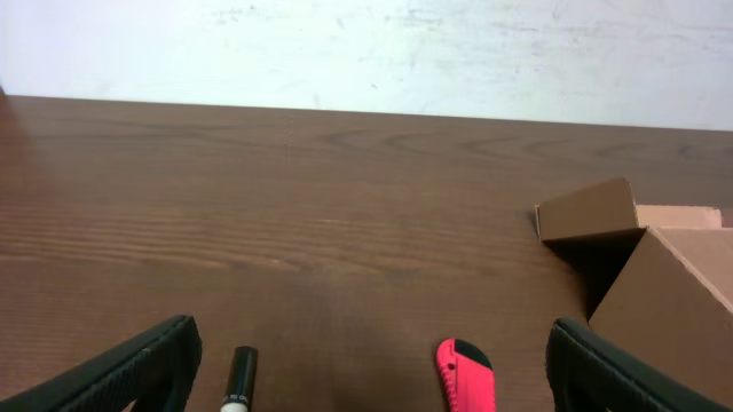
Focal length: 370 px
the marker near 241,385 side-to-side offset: left: 78 millimetres
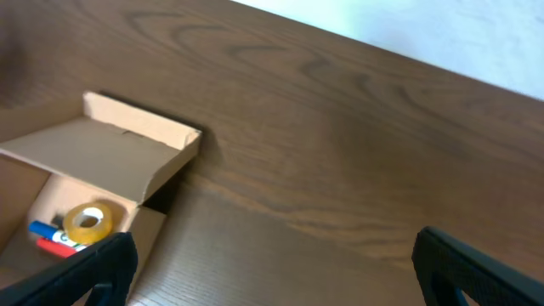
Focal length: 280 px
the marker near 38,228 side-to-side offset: left: 307 millimetres
